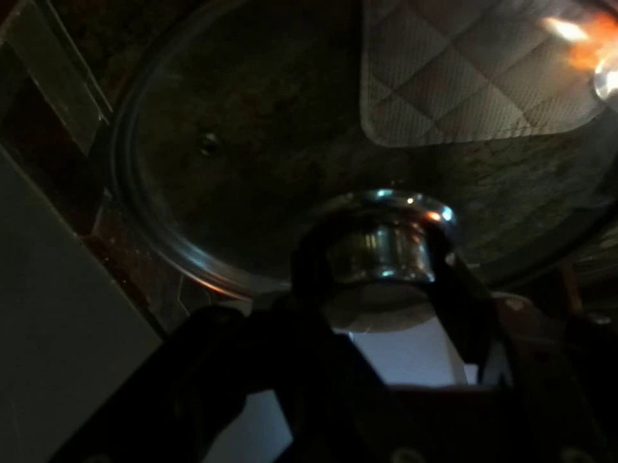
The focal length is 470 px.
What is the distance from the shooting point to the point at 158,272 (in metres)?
0.419

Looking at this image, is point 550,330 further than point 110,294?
No

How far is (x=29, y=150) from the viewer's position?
0.892ft

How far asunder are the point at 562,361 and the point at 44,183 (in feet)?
0.951

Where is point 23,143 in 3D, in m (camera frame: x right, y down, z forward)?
(-0.166, -0.051, 0.267)

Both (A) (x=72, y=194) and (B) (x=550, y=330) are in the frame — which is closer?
(B) (x=550, y=330)

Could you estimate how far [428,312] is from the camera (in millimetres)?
174

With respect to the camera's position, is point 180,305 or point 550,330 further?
point 180,305

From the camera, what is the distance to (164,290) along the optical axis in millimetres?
429

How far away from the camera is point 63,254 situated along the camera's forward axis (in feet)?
1.033

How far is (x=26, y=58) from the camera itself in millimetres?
276

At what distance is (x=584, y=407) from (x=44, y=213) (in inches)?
11.74

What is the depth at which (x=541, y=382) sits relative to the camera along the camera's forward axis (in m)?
0.090

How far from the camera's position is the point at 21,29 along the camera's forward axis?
27.5 centimetres

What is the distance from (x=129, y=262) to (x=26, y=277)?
95 mm

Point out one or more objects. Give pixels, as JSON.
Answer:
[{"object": "lid", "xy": [282, 168]}]

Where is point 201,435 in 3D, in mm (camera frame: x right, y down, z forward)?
(-23, 44, 100)
